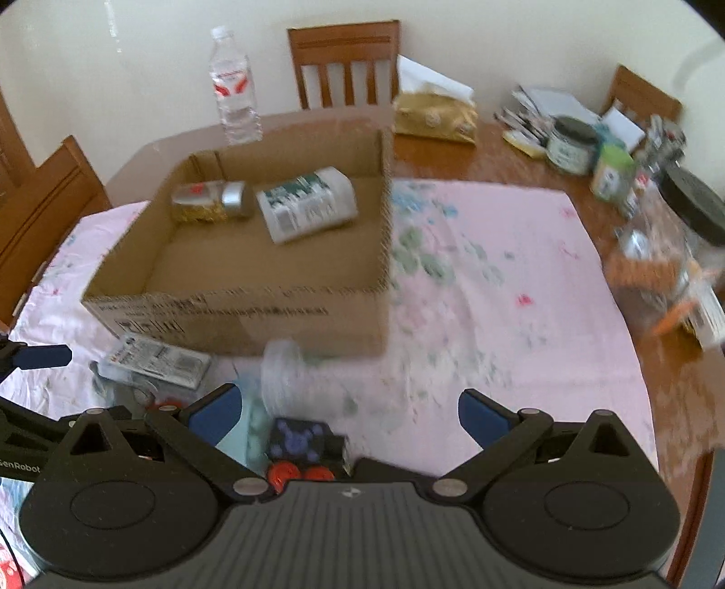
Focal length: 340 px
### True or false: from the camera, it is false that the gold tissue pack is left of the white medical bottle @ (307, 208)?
True.

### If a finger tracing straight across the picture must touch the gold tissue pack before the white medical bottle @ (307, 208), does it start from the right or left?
Right.

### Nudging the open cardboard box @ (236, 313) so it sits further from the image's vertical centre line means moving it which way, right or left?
Left.

